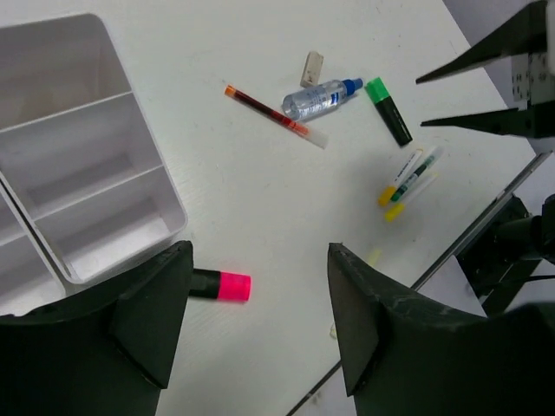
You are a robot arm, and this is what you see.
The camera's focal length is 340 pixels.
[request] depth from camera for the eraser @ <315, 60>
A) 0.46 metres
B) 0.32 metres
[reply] A
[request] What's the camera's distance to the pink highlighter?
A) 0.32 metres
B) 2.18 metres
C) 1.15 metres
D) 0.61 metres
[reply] A
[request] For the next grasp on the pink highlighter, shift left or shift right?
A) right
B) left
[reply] B
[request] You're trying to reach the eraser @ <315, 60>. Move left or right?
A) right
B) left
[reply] A
